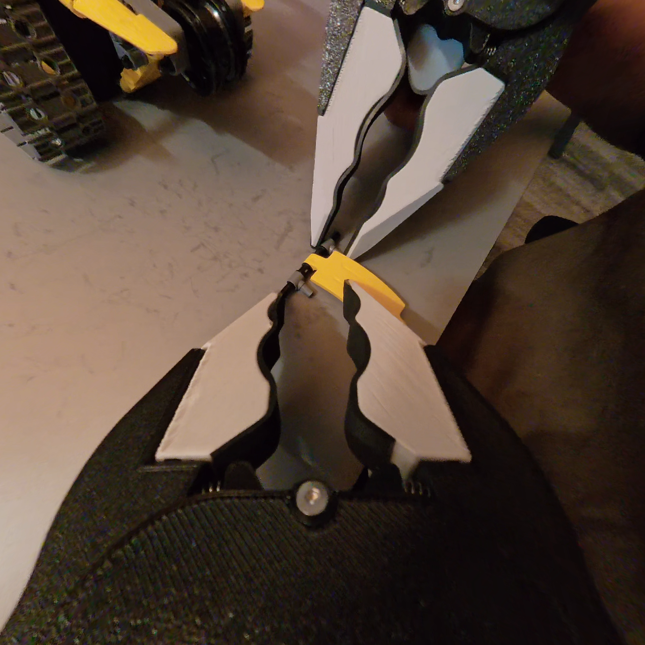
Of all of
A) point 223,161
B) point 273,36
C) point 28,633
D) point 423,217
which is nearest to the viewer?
point 28,633

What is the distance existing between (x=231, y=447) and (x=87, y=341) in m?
0.113

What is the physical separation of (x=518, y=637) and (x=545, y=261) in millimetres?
238

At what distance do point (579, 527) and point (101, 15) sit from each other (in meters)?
0.267

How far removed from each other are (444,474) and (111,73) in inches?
10.03

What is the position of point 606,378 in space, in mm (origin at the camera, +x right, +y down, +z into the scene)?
(142, 28, 145)

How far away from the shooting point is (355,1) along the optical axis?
114 mm

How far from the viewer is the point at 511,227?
1.271 meters

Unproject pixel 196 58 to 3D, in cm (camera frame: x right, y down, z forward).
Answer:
(-5.4, -11.3, 11.8)

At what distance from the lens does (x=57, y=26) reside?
0.419 ft

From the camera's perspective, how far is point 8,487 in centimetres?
10.9

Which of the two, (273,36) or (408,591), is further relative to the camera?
(273,36)

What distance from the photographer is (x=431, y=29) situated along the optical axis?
4.94 inches

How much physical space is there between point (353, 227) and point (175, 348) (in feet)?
0.422

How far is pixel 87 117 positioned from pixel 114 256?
2.83 inches

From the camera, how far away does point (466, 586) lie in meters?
0.043

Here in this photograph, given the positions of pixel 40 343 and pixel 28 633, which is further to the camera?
pixel 40 343

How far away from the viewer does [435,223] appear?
202mm

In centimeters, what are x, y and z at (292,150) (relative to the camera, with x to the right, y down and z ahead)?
(-2.1, -12.0, 19.4)

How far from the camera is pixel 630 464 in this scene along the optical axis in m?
0.118

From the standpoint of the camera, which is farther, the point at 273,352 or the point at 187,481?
the point at 273,352

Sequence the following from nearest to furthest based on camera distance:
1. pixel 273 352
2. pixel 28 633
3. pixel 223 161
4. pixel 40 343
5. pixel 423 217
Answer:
pixel 28 633 < pixel 273 352 < pixel 40 343 < pixel 223 161 < pixel 423 217

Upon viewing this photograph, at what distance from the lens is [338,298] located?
0.506ft
